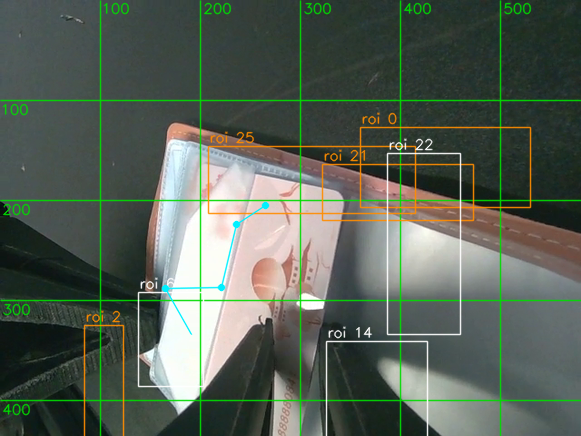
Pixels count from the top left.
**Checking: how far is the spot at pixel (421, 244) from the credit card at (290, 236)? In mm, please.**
34

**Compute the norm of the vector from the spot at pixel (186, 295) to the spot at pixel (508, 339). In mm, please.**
96

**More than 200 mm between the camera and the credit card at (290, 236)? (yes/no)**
no

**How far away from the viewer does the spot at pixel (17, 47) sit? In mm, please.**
300

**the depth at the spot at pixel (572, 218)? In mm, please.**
68

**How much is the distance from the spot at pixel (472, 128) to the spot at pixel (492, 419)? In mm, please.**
63

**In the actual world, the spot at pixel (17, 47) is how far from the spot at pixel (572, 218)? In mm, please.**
396

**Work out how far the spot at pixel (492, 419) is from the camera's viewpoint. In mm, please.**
74

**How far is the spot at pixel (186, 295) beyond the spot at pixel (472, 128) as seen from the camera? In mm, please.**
45

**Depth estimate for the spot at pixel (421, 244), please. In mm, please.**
82

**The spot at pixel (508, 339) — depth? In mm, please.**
72

